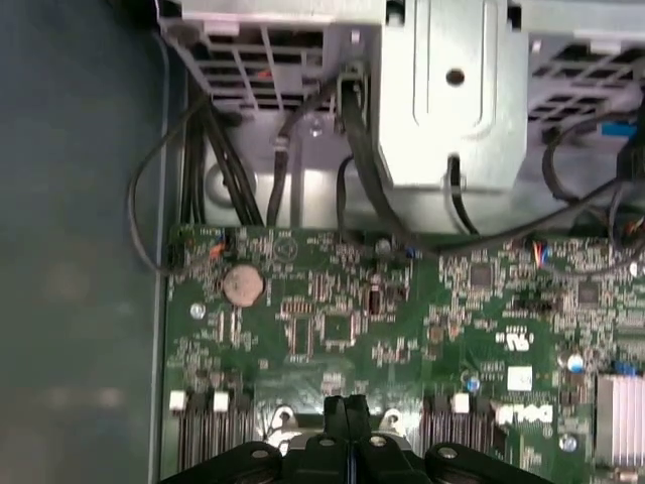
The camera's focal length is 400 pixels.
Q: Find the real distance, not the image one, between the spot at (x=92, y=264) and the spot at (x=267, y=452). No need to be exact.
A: about 9 cm
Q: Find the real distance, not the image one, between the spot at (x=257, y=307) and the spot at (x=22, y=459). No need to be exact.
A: about 11 cm
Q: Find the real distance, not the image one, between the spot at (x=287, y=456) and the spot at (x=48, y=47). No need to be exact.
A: about 13 cm
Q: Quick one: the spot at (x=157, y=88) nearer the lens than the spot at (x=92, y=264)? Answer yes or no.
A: no
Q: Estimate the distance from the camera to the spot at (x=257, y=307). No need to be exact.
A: about 21 cm
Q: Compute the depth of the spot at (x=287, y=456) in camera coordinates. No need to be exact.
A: about 11 cm
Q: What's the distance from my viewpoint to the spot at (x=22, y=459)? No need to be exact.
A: about 11 cm
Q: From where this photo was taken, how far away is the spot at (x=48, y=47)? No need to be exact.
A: about 12 cm
